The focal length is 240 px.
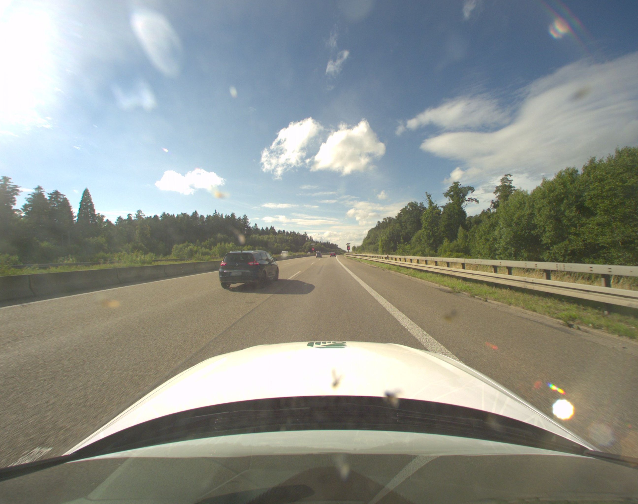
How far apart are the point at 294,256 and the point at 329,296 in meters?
61.8

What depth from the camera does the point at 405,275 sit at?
15.4 m

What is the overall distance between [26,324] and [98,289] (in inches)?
240

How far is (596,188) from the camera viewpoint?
1896cm

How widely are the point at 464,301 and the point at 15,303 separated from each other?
46.1 ft

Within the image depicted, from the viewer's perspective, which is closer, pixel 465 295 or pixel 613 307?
pixel 613 307

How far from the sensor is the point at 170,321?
539 cm

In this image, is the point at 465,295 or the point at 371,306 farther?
the point at 465,295

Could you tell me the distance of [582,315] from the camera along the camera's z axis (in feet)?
16.4

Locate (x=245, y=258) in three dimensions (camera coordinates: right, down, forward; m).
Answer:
(-2.85, 0.29, 8.68)

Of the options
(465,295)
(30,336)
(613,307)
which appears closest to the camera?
(30,336)

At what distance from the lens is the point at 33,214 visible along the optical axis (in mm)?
63165

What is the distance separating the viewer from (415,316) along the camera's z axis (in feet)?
18.2

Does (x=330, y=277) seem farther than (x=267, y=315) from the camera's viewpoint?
Yes

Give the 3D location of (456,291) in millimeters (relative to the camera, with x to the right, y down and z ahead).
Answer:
(4996, 1535, 8954)

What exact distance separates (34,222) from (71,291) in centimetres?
8630

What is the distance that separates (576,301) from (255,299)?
864cm

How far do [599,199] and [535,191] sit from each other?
907 centimetres

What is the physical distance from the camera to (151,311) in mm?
6341

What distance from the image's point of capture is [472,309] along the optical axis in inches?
243

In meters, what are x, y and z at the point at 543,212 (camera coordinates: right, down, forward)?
(19.95, -3.41, 21.67)

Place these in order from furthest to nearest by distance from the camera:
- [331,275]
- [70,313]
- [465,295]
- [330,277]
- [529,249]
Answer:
[529,249], [331,275], [330,277], [465,295], [70,313]

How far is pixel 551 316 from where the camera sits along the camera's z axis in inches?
208
